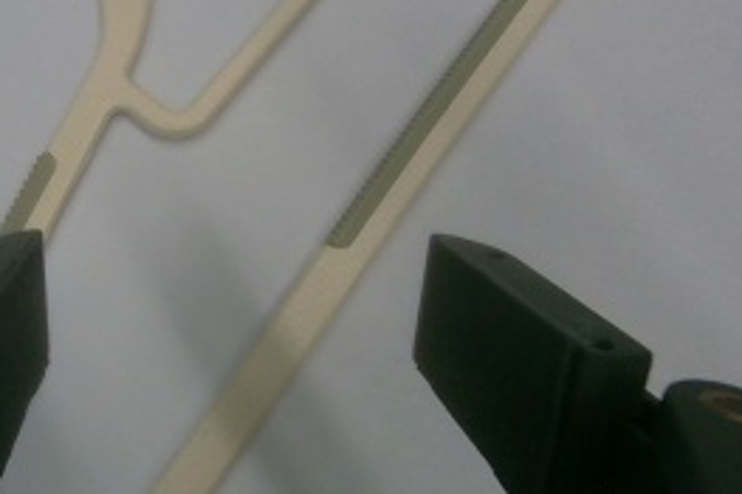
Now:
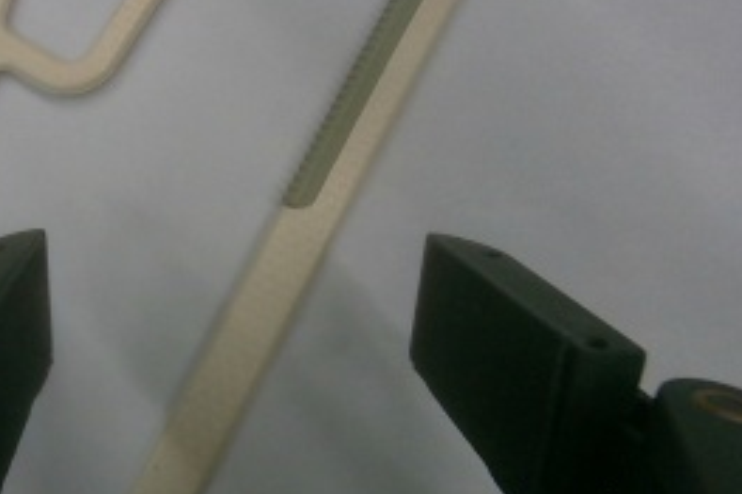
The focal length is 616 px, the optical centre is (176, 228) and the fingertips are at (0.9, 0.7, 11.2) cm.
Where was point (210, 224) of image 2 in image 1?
[266, 252]
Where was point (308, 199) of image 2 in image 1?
[347, 241]
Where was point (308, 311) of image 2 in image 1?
[335, 331]
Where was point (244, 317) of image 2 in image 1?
[281, 331]
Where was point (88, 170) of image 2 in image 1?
[177, 199]
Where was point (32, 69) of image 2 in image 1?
[145, 112]
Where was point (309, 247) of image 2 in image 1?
[343, 279]
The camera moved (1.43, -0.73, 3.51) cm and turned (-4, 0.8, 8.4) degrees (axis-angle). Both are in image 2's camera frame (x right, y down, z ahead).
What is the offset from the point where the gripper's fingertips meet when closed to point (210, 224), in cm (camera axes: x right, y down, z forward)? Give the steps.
In image 1: (266, 252)
Lens distortion: small
With the camera's turn undone = (266, 252) rotated by (4, -0.8, -8.4) degrees = (257, 196)
Disparity in x = 257 - 210 = 47 px
Pixels from centre = 257 - 176 = 81 px
Depth = (focal length * move right - pixels from centre * move ahead) / disparity = (616 * 1.43 - 81 * 3.51) / 47 = (880.88 - 284.31) / 47 = 596.57 / 47 = 12.7 cm
Right of the camera = (x - centre x) * depth / focal length = (210 - 176) * 12.7 / 616 = 0.7 cm
Down from the camera = (y - centre y) * depth / focal length = (224 - 228) * 12.7 / 616 = -0.1 cm
From the fingertips = (right, down, depth) - fingertips = (0.7, -0.1, 12.7) - (0.9, 0.7, 11.2) = (-0.2, -0.8, 1.5) cm
Between the fingers? no
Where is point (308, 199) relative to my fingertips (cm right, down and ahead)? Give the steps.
In image 1: (347, 241)
Lens distortion: small
With the camera's turn undone = (347, 241) rotated by (4, -0.8, -8.4) degrees = (335, 174)
Disparity in x = 335 - 308 = 27 px
Pixels from centre = 335 - 176 = 159 px
Depth = (focal length * move right - pixels from centre * move ahead) / disparity = (616 * 1.43 - 159 * 3.51) / 27 = (880.88 - 558.09) / 27 = 322.79 / 27 = 12.0 cm
Right of the camera = (x - centre x) * depth / focal length = (308 - 176) * 12.0 / 616 = 2.6 cm
Down from the camera = (y - centre y) * depth / focal length = (199 - 228) * 12.0 / 616 = -0.6 cm
From the fingertips = (right, down, depth) - fingertips = (2.6, -0.6, 12.0) - (0.9, 0.7, 11.2) = (1.7, -1.3, 0.8) cm
Between the fingers? maybe
